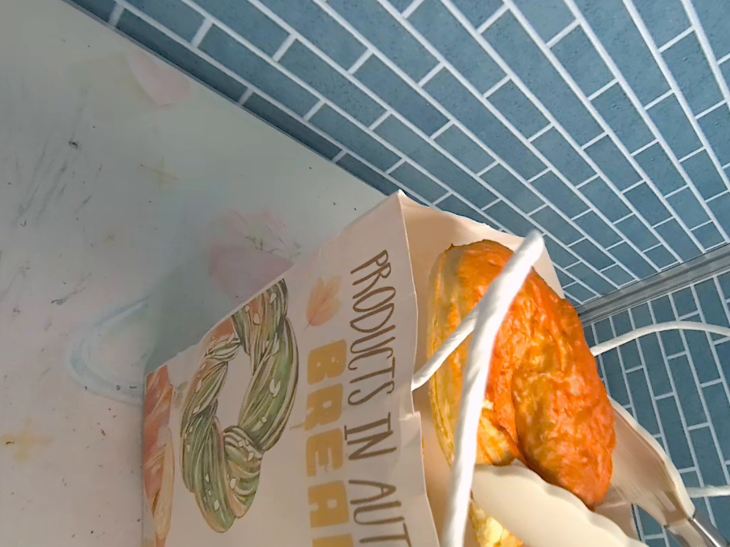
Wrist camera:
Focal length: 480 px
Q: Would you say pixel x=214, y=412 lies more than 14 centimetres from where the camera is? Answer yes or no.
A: Yes
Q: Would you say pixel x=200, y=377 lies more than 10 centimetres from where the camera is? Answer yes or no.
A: Yes
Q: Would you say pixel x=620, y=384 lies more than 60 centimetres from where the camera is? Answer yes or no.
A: Yes
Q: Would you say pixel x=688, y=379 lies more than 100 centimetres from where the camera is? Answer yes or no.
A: No
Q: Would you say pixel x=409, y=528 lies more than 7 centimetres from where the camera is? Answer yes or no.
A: Yes
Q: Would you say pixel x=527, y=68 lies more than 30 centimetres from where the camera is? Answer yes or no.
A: Yes
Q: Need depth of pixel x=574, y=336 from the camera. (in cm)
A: 17
